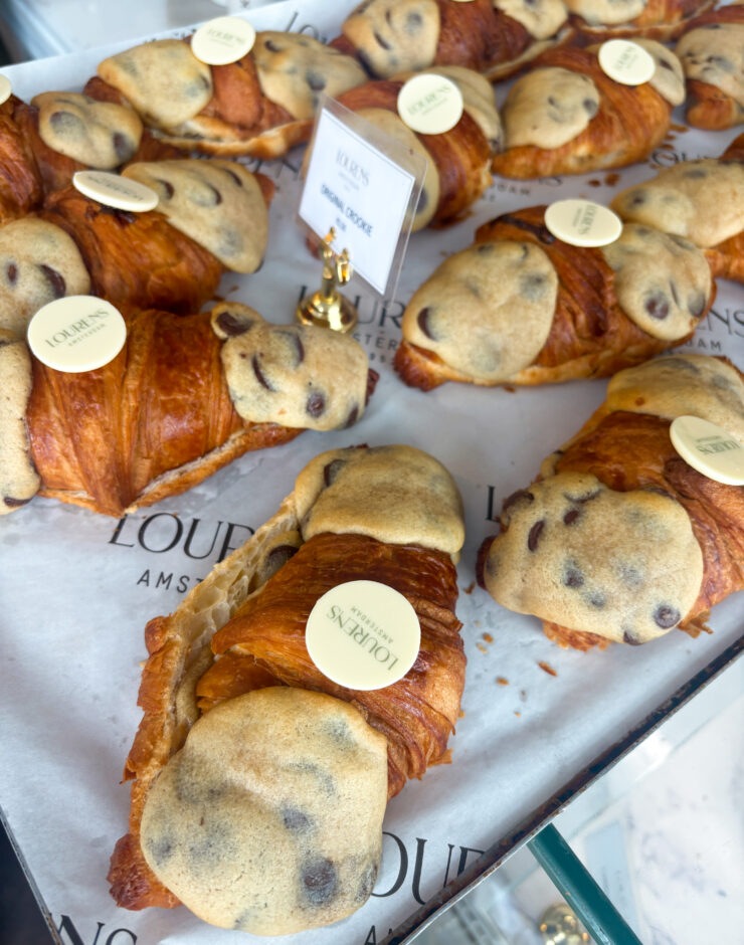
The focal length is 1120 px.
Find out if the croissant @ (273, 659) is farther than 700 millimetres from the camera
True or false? false
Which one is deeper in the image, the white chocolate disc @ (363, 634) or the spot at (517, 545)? the spot at (517, 545)
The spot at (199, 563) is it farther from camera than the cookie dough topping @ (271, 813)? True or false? true
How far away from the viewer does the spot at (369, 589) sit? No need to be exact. about 353 millimetres
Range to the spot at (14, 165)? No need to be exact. about 466 millimetres
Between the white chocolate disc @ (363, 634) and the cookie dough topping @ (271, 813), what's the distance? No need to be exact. about 59 millimetres
